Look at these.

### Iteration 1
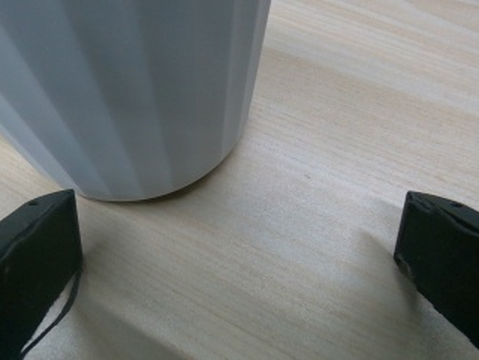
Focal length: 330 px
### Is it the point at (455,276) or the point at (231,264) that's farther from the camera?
Given the point at (455,276) and the point at (231,264), the farther one from the lens is the point at (231,264).


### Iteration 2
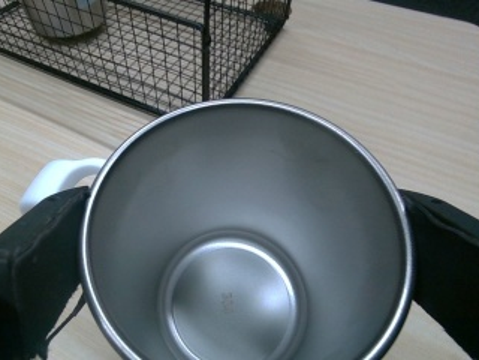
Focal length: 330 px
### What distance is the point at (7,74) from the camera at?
The distance between the camera and the point at (7,74) comes out to 31.6cm.

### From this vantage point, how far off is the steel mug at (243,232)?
In camera coordinates, the steel mug at (243,232) has a depth of 12.1cm.


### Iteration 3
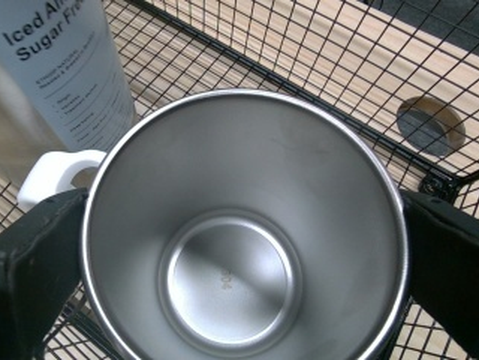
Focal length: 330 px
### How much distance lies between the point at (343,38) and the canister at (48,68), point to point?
The distance from the point at (343,38) to the canister at (48,68) is 23.8cm.

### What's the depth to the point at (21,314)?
Seen from the camera, the point at (21,314) lies at a depth of 5.5cm.

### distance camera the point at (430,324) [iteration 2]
From where the picture was taken, the point at (430,324) is about 21.2cm away.

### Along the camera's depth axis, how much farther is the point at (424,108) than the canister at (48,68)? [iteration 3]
Seen from the camera, the point at (424,108) lies further off than the canister at (48,68) by about 15.6cm.

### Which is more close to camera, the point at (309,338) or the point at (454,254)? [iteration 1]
In the comparison between the point at (309,338) and the point at (454,254), the closer to the camera is the point at (454,254).

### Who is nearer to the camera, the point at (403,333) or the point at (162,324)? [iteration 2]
Of the point at (403,333) and the point at (162,324), the camera is closer to the point at (162,324).

